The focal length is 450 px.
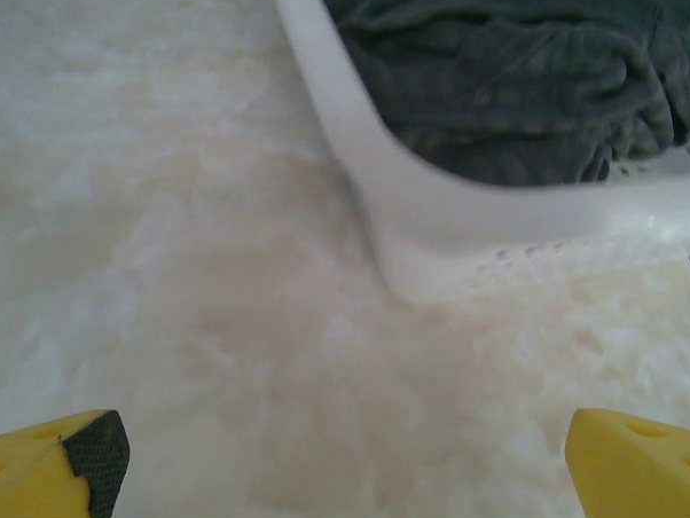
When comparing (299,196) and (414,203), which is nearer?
(414,203)

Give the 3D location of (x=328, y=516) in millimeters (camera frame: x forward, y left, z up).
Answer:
(149, 6, -86)

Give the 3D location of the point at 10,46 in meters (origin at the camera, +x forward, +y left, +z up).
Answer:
(0.281, 0.209, 0.133)

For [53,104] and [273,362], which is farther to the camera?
[53,104]

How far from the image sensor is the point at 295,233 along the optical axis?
0.710 feet

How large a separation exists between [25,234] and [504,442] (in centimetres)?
22.3

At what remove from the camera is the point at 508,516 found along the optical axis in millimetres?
154

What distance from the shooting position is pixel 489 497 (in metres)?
0.16

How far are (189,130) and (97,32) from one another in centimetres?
12.0

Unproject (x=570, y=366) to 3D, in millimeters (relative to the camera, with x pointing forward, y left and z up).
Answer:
(189, -95, -45)

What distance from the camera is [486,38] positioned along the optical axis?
19.0 cm

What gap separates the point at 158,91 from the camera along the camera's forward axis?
10.56 inches

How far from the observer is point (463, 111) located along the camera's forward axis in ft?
0.59

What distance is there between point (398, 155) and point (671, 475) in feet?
0.24

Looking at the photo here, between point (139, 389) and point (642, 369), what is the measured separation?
206 millimetres

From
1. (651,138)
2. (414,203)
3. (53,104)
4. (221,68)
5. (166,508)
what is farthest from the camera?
(221,68)

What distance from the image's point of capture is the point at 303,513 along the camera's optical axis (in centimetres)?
14.9

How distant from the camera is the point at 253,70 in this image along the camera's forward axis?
28.9cm

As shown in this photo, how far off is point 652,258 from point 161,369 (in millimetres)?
232

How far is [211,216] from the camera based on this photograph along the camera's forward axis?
21.8 centimetres

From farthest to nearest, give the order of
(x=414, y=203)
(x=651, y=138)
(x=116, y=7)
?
(x=116, y=7) > (x=651, y=138) > (x=414, y=203)

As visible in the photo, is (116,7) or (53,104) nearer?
(53,104)

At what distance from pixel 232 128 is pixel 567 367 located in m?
0.21
